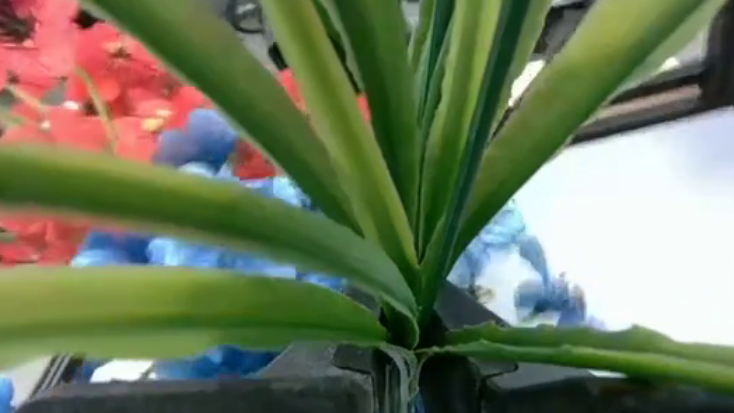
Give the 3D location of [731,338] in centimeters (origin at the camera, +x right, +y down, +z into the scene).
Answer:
(24.6, 8.9, 30.9)

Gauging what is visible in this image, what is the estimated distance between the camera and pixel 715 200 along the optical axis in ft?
1.25

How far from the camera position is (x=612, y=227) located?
394 millimetres

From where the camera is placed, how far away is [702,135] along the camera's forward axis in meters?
0.43

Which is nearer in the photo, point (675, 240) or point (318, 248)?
point (318, 248)

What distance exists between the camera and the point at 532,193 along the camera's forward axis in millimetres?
449

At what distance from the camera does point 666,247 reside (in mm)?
368

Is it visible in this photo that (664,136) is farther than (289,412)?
Yes

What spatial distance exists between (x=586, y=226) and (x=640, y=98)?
17.5 centimetres

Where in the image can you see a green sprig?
(366, 163)

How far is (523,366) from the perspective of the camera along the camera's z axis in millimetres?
61

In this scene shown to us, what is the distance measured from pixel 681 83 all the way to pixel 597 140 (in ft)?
0.34

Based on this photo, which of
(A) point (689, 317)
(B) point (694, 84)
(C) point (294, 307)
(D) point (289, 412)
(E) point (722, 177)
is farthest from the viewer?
(B) point (694, 84)

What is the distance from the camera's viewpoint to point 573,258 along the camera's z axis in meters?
0.39

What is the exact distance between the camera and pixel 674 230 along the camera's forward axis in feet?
1.23

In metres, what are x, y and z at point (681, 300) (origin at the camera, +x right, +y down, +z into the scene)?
(0.232, 0.069, 0.337)

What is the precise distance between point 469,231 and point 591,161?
1.373 feet

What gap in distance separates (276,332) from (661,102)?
1.689ft
